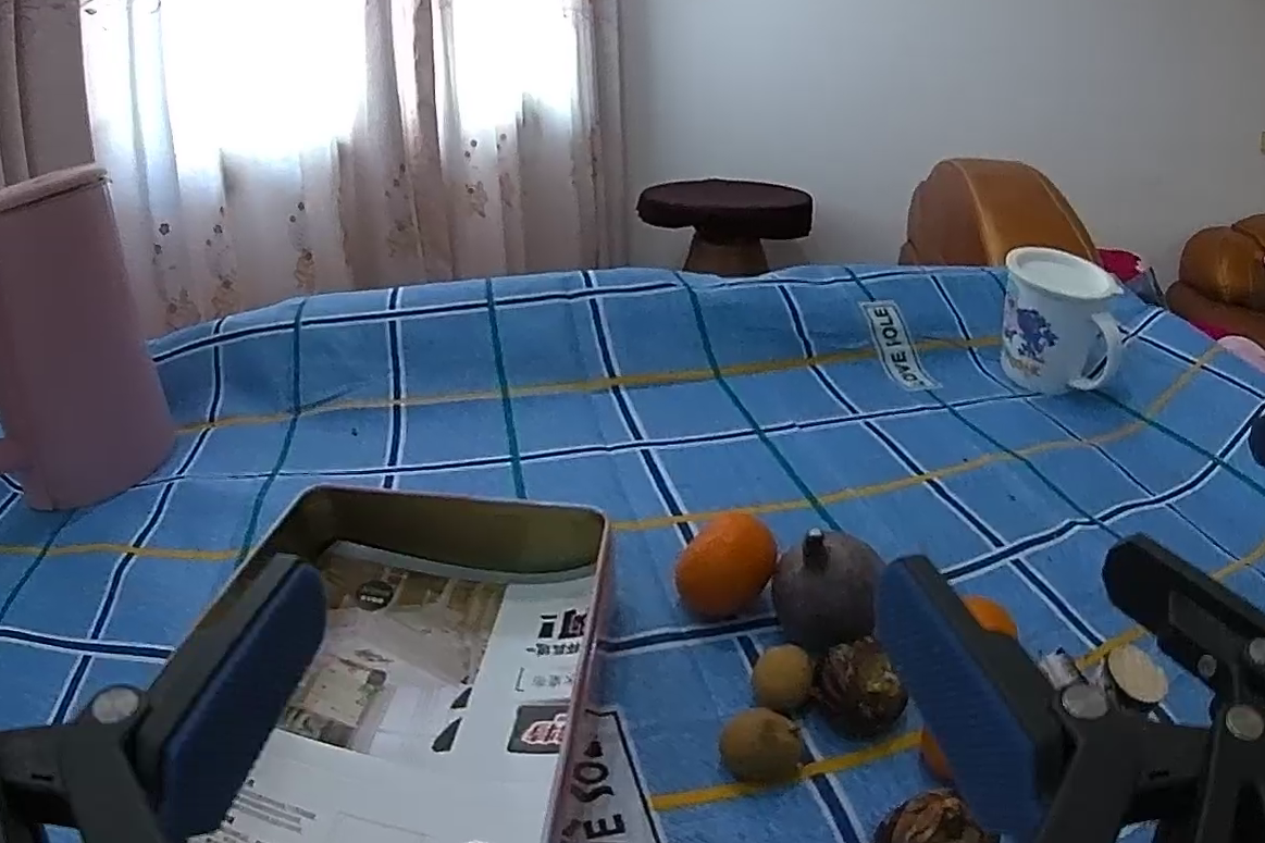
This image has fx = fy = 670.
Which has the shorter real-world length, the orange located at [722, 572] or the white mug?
the orange
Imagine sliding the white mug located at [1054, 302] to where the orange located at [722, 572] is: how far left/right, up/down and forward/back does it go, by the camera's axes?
29.1 centimetres to the left, then 13.4 centimetres down, then 15.0 centimetres back
